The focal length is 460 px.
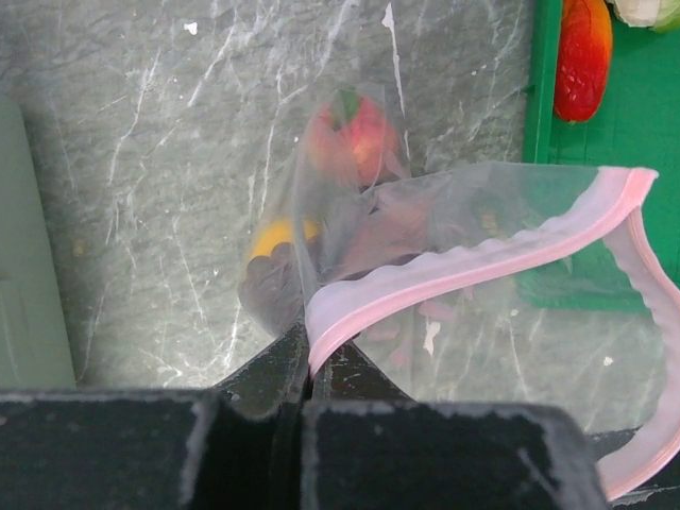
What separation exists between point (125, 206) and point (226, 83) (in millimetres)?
147

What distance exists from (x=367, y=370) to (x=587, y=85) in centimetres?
38.5

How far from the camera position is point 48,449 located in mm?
32

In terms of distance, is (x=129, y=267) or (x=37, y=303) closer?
(x=37, y=303)

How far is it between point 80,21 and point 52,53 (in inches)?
1.51

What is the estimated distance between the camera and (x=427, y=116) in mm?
423

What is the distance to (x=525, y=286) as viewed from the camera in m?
0.436

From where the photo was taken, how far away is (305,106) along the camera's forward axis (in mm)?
422

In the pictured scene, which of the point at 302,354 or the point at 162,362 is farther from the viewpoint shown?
the point at 162,362

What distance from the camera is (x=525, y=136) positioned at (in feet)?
1.367

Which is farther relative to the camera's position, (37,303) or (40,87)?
(40,87)

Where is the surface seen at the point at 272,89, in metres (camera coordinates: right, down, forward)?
(-0.062, -0.151, 0.419)

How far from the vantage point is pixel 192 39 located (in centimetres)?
41.4

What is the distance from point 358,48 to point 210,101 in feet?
0.469

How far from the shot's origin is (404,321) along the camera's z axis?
438 millimetres

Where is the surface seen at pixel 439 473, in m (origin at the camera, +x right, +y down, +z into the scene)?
(0.007, 0.015, 0.031)

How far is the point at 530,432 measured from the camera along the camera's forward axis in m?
0.032
